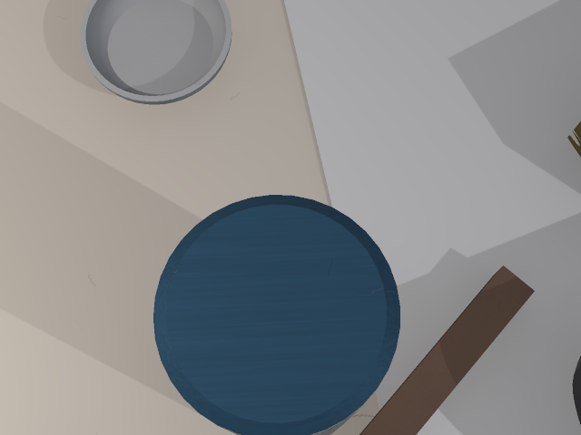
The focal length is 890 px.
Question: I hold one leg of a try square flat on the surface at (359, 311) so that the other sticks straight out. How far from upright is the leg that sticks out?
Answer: ~0°.

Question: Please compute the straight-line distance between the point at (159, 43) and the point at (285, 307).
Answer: ~19.0 cm.

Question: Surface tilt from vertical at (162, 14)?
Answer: ~90°.

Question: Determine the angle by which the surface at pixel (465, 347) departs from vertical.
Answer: ~90°.

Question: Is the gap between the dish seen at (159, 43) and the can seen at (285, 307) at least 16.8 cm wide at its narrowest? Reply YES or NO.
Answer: NO.

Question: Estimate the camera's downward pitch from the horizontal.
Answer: ~74°.

